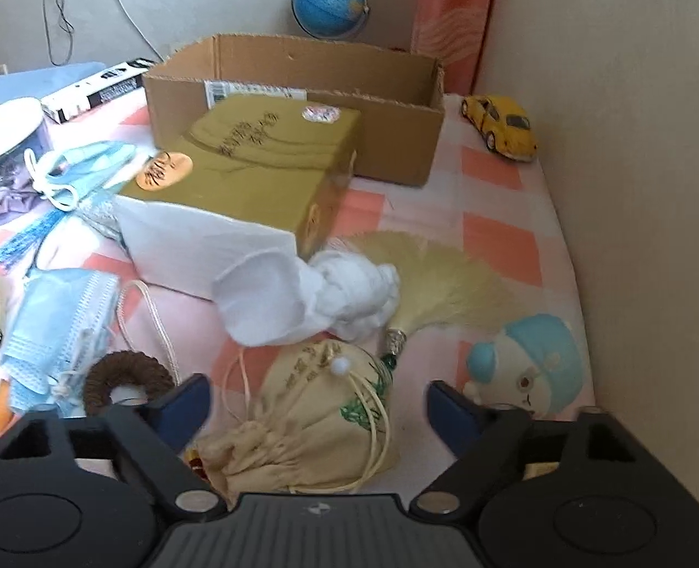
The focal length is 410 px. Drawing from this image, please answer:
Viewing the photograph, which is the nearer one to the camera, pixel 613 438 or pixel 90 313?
pixel 613 438

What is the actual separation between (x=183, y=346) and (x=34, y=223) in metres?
0.174

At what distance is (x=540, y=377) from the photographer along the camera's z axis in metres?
0.147

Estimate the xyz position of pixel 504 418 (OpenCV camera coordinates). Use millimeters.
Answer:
(37, 32, 89)

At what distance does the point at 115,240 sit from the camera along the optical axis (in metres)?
0.221

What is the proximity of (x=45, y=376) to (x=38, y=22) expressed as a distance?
1865 millimetres

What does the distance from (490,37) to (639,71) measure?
2.001ft

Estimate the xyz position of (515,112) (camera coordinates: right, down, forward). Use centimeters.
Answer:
(16.1, -16.4, 34.6)

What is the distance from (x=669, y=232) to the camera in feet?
0.518

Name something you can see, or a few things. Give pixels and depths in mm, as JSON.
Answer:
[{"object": "blue-capped figurine", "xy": [531, 367], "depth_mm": 149}, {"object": "white knotted cloth", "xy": [311, 302], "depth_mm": 155}, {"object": "cream drawstring pouch", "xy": [317, 417], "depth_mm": 133}, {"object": "yellow toy car", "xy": [501, 127], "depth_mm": 343}]

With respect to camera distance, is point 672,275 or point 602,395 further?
point 602,395

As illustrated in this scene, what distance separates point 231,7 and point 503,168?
1193 millimetres

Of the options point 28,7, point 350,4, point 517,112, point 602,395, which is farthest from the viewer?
point 28,7

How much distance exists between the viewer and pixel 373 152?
0.276m

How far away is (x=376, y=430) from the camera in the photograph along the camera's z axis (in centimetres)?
13.3

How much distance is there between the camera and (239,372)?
0.180 meters

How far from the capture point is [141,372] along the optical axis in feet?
0.510

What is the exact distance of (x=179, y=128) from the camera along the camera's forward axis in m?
0.286
